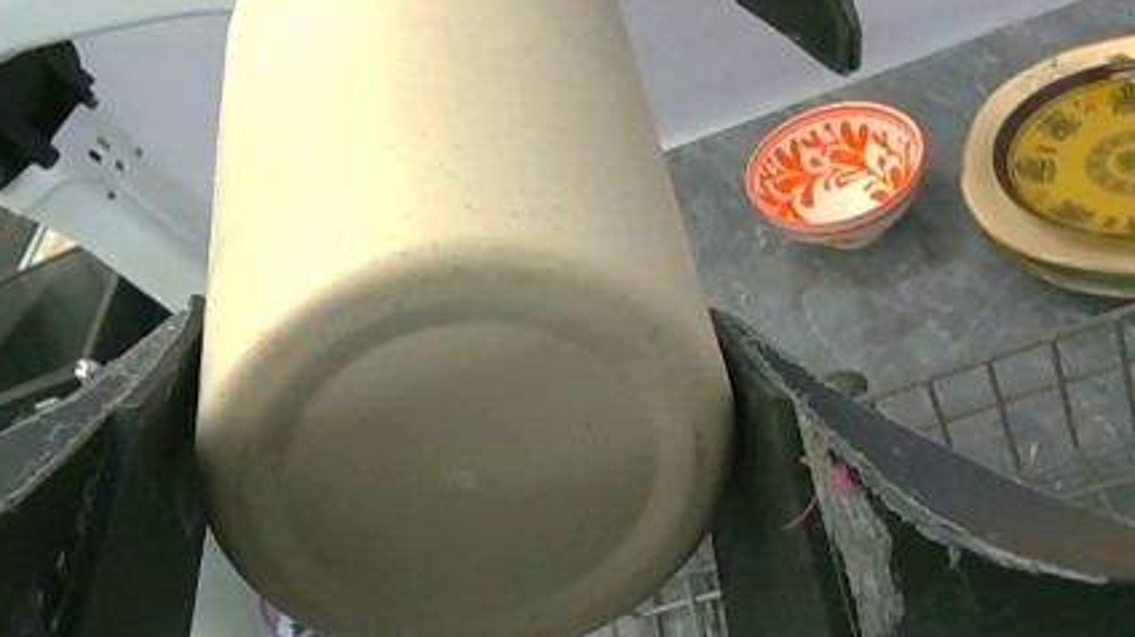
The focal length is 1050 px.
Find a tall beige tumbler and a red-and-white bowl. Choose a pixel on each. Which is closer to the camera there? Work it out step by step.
Tall beige tumbler: pixel (467, 402), depth ≈ 11.5 cm
Red-and-white bowl: pixel (836, 175), depth ≈ 71.9 cm
Comparison: 11.5 < 71.9
Closer: tall beige tumbler
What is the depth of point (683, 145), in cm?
85.8
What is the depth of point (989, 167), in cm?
64.4
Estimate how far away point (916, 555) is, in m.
0.072
